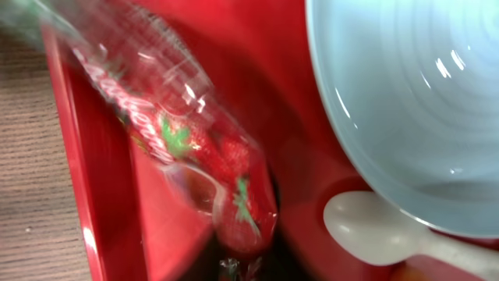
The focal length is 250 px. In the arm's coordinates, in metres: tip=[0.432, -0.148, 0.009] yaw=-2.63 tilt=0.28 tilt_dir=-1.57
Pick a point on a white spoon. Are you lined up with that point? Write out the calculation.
White spoon: pixel (378, 234)
Going straight down, the gripper lands at: (247, 230)
Gap right in the image ≈ 0.062 m
Gap up in the image ≈ -0.012 m
Image right, in the arm's axes = (cos(yaw), sin(yaw)) = (cos(-2.63), sin(-2.63)) = (-0.872, -0.490)
Image up, in the arm's axes = (-sin(yaw), cos(yaw)) = (0.490, -0.872)
Move = gap right × image right + gap up × image up = 0.062 × (-0.872, -0.490) + (-0.012) × (0.490, -0.872) = (-0.060, -0.020) m
Target = tip + move = (0.432, -0.148) + (-0.060, -0.020) = (0.372, -0.168) m
Length of the move = √((-0.060)² + (-0.020)²) = 0.063 m
Lined up (within 0.02 m)? 0.063 ≥ 0.02, so no
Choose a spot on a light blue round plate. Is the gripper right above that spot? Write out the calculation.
Light blue round plate: pixel (404, 51)
Going straight down, the gripper lands at: (247, 230)
Gap right in the image ≈ 0.065 m
Gap up in the image ≈ 0.068 m
Image right, in the arm's axes = (cos(yaw), sin(yaw)) = (cos(-2.63), sin(-2.63)) = (-0.872, -0.490)
Image up, in the arm's axes = (-sin(yaw), cos(yaw)) = (0.490, -0.872)
Move = gap right × image right + gap up × image up = 0.065 × (-0.872, -0.490) + 0.068 × (0.490, -0.872) = (-0.023, -0.091) m
Target = tip + move = (0.432, -0.148) + (-0.023, -0.091) = (0.409, -0.239) m
Length of the move = √((-0.023)² + (-0.091)²) = 0.094 m
Lined up (within 0.02 m)? 0.094 ≥ 0.02, so no
